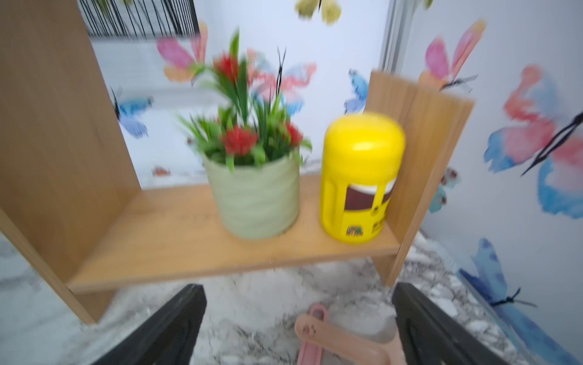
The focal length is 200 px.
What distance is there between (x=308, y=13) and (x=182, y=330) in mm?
457

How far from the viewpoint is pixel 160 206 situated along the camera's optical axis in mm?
282

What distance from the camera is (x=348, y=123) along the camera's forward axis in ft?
0.615

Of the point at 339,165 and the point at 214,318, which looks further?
the point at 214,318

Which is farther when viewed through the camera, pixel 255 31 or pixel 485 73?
pixel 255 31

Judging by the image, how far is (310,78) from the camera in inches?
16.98

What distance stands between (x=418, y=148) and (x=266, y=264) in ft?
0.607

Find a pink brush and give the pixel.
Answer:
(316,313)

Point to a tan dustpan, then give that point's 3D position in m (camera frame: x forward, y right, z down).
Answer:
[331,338], at (0.215, 0.040, 0.154)

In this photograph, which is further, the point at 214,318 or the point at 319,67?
the point at 319,67

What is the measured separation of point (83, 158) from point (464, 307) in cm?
46.3

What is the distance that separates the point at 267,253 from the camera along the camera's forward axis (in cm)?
22.5

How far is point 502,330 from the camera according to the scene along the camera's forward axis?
0.227 m

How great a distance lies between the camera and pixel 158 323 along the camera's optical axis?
0.073 metres

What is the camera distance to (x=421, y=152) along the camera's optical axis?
0.615 feet

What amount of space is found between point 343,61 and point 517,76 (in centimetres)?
27.0

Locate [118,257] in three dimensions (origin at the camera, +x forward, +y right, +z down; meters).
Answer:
(0.222, -0.190, 0.077)

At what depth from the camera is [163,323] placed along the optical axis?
0.242 feet

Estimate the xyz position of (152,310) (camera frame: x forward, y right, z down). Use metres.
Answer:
(0.248, -0.172, 0.146)
